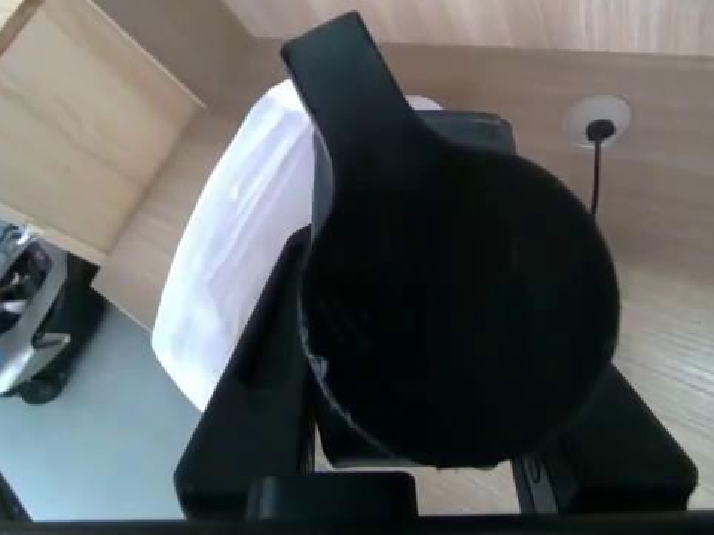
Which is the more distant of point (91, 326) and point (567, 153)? Point (91, 326) is more distant.
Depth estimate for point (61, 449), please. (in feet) Approximately 5.6ft.
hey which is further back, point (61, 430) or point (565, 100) Point (61, 430) is the more distant one.
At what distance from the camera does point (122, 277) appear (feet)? 2.4ft or so.
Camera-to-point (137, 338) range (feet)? The camera is 5.8ft from point (137, 338).
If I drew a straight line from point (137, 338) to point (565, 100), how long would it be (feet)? About 5.6ft.
